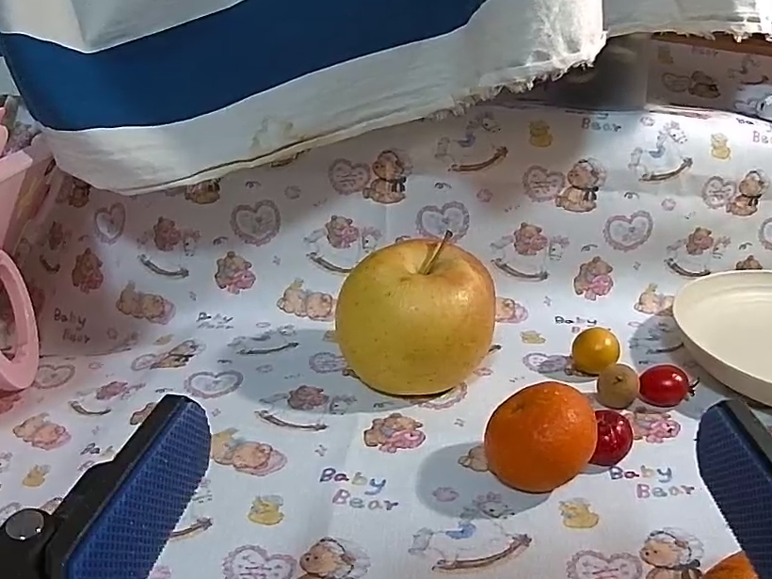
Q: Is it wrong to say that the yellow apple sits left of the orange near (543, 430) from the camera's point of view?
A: No
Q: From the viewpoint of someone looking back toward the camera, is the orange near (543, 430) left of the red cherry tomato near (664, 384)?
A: No
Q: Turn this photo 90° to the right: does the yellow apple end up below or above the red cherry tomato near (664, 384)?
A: Above
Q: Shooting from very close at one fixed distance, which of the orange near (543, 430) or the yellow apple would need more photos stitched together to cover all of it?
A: The yellow apple
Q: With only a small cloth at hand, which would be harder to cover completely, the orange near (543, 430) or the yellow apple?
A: The yellow apple
